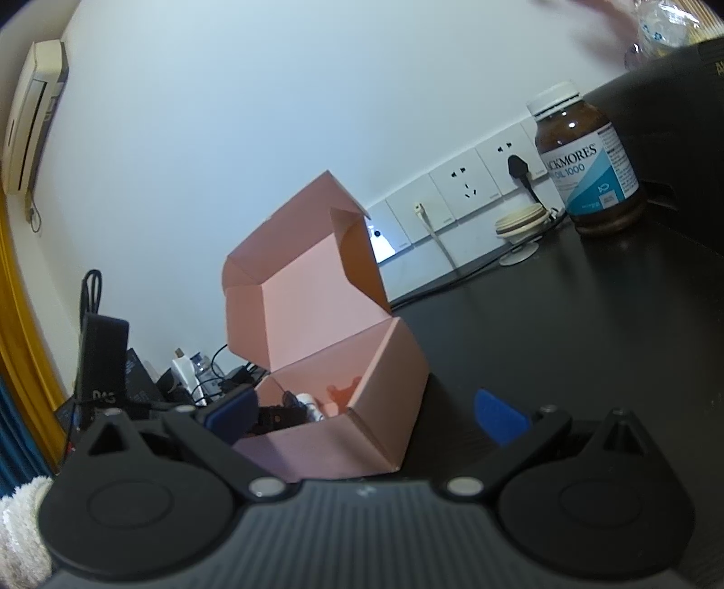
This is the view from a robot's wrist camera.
What's the additional depth of pixel (486, 99) compared with the pink box @ (385, 363), in millimetres? No need to be exact.
=> Roughly 191 millimetres farther from the camera.
i need the depth for pixel (227, 205)
(Unit: millimetres) No need to be exact.
=> Roughly 653 millimetres from the viewpoint.
camera to pixel (435, 65) longer than camera to pixel (293, 413)? Write 1 for yes and 0 for no.
=> 1
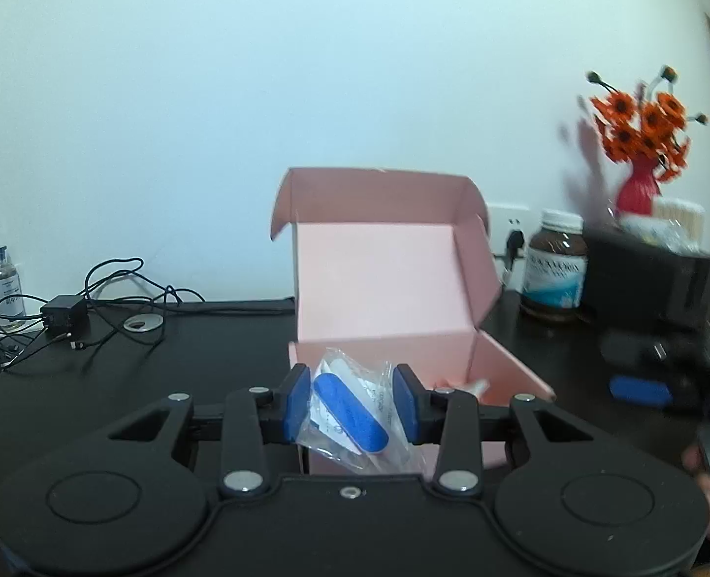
What's the additional depth of pixel (181, 85) compared with the open pink cardboard box @ (380, 280), in millimetres? No need to be exact.
=> Roughly 132 millimetres farther from the camera.
i need the depth for pixel (549, 198)
(Unit: millimetres) No need to be exact.
=> Roughly 665 millimetres from the viewpoint.
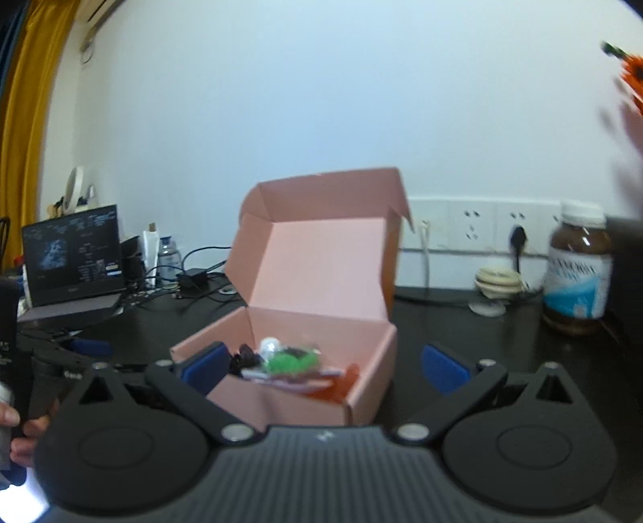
What's the additional depth of pixel (191, 221) compared with the pink box @ (362, 386), in millimetres? No need to be exact.
=> Roughly 583 millimetres farther from the camera.
i need the depth for pixel (372, 150)
(Unit: millimetres) No need to be exact.
=> Roughly 521 millimetres from the viewpoint.
